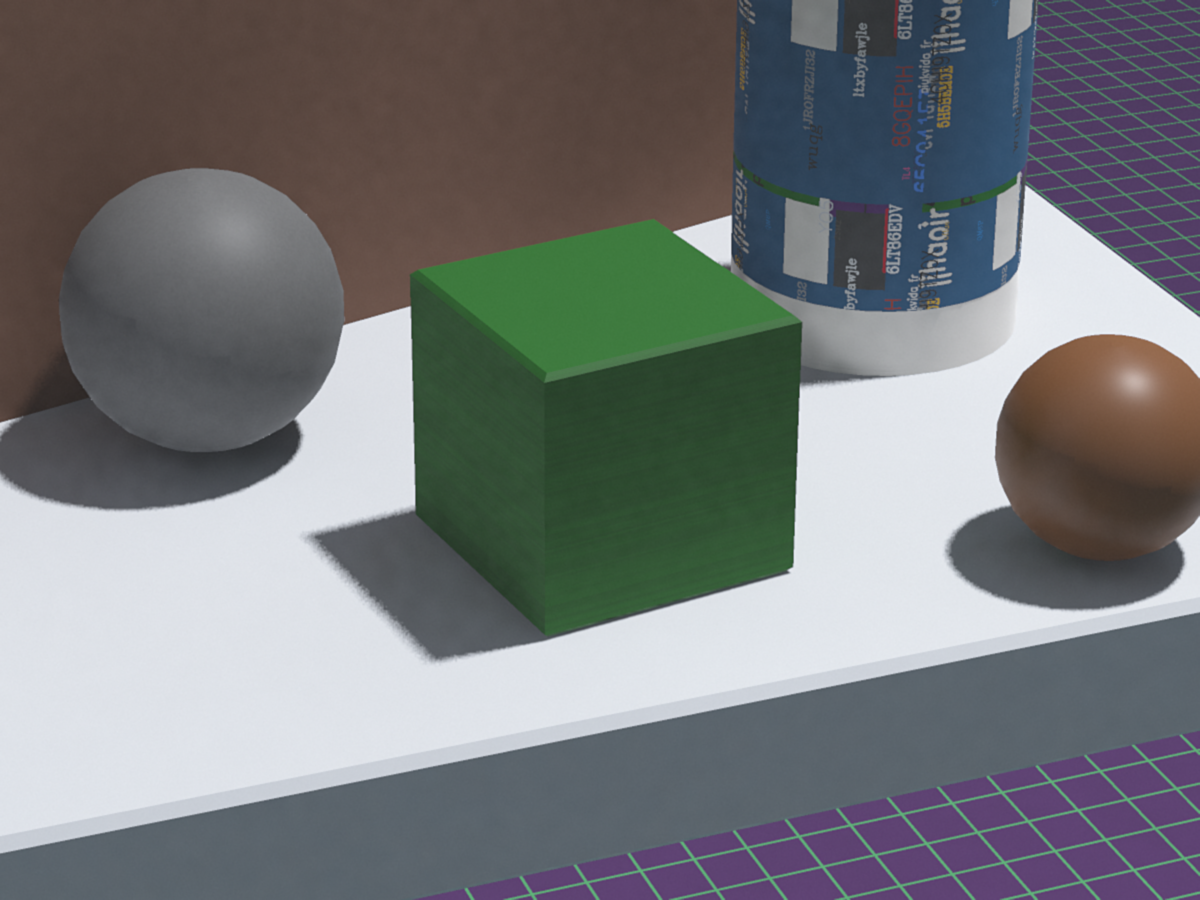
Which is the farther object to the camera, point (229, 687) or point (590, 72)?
point (590, 72)

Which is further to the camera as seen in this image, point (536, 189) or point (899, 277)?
point (536, 189)

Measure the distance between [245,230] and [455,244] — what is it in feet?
0.330

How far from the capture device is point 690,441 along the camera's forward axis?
0.588 m

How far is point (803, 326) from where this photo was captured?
691 mm

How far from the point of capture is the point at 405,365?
69.4cm

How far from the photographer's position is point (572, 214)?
0.739 metres

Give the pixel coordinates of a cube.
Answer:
(605,423)

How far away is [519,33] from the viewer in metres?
0.711

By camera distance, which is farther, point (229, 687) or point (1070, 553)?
point (1070, 553)

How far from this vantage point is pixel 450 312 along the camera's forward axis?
0.595 meters

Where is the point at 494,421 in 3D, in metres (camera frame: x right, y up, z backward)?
(-0.019, 0.005, -0.589)

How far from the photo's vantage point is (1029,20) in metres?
0.673

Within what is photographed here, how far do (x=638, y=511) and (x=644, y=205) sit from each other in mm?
176

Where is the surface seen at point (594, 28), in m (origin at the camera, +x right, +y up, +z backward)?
(-0.001, 0.094, -0.723)

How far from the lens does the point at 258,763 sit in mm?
553

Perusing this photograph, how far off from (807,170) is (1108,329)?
0.084 meters

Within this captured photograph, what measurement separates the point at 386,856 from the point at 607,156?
228 mm
